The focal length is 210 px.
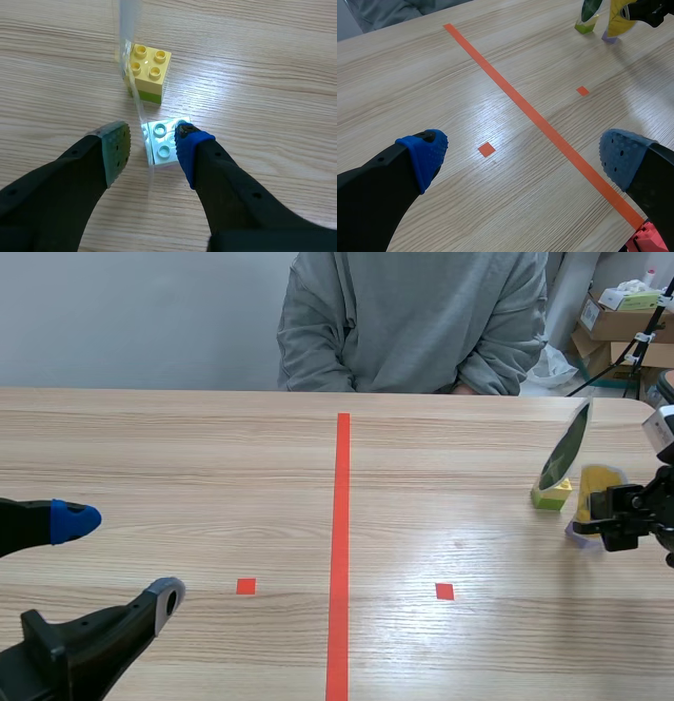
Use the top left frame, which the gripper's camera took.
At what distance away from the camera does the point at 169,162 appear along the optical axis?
0.528 feet

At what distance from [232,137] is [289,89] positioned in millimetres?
98

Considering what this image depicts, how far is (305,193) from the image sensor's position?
204 millimetres

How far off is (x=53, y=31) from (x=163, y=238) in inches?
9.76

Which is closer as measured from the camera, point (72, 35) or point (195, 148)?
point (195, 148)

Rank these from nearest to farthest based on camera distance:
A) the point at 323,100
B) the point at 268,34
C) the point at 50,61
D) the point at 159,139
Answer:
the point at 159,139
the point at 50,61
the point at 323,100
the point at 268,34

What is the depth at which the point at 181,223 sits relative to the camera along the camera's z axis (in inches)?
7.19

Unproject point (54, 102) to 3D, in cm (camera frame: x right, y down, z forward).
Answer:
(-11.7, -2.3, 20.5)

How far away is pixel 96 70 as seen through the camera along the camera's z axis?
0.222 meters

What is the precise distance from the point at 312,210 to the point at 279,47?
0.194 m

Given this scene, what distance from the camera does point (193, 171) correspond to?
0.107m

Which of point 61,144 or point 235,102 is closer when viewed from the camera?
point 61,144

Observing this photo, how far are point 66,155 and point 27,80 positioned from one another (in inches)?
6.70

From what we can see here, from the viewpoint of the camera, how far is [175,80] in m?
0.228

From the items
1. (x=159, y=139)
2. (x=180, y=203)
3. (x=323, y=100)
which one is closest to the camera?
(x=159, y=139)

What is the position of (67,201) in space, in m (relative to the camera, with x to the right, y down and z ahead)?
(-0.039, 0.029, 0.076)

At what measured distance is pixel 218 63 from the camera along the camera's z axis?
24.2 cm

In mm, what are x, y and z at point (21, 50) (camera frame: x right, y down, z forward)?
(-163, -81, 219)

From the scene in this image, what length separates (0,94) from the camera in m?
0.201

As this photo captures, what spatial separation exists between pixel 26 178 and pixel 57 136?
14.3cm

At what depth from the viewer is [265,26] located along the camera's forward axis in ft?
0.885

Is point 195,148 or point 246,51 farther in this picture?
point 246,51

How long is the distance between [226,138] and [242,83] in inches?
2.78
